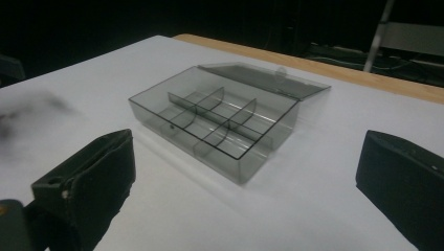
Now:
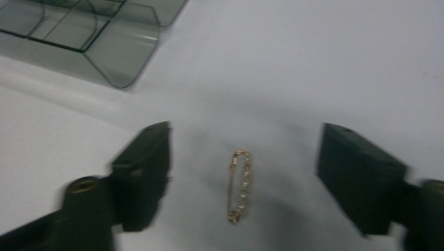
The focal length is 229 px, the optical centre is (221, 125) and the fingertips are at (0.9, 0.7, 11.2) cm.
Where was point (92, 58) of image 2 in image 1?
[240, 164]
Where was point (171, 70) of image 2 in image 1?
[273, 181]
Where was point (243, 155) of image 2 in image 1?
out of view
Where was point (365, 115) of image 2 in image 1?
out of view
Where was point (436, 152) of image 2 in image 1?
out of view
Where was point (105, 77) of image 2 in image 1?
[237, 175]
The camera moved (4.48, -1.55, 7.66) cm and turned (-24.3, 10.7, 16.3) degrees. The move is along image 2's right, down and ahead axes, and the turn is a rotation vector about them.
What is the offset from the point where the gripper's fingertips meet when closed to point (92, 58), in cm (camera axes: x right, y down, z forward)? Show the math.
Match in image 1: (240, 164)
Lens distortion: small
Without the rotation = (240, 164) rotated by (24.3, -10.7, -16.3) degrees = (193, 65)
Shift in x = 193 - 92 = 101 px
Pixels from centre = 193 - 221 = -28 px
Depth = (focal length * move right - pixels from centre * move ahead) / shift = (229 * 4.48 - (-28) * 7.66) / 101 = (1025.92 - (-214.48)) / 101 = 1240.4 / 101 = 12.3 cm
Right of the camera = (x - centre x) * depth / focal length = (92 - 221) * 12.3 / 229 = -6.9 cm
Down from the camera = (y - centre y) * depth / focal length = (58 - 125) * 12.3 / 229 = -3.6 cm
Offset = (right, down, depth) - fingertips = (-6.9, -3.6, 12.3) - (0.9, 0.7, 11.2) = (-7.8, -4.3, 1.1) cm
If I closed now, would that point be between the fingertips? no
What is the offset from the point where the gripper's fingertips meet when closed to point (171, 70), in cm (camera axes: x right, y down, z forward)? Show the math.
Match in image 1: (273, 181)
Lens distortion: small
Without the rotation = (273, 181) rotated by (24.3, -10.7, -16.3) degrees = (229, 73)
Shift in x = 229 - 171 = 58 px
Pixels from centre = 229 - 221 = 8 px
Depth = (focal length * move right - pixels from centre * move ahead) / shift = (229 * 4.48 - 8 * 7.66) / 58 = (1025.92 - 61.28) / 58 = 964.64 / 58 = 16.6 cm
Right of the camera = (x - centre x) * depth / focal length = (171 - 221) * 16.6 / 229 = -3.6 cm
Down from the camera = (y - centre y) * depth / focal length = (70 - 125) * 16.6 / 229 = -4.0 cm
Offset = (right, down, depth) - fingertips = (-3.6, -4.0, 16.6) - (0.9, 0.7, 11.2) = (-4.5, -4.7, 5.4) cm
If I closed now, would that point be between the fingertips? no
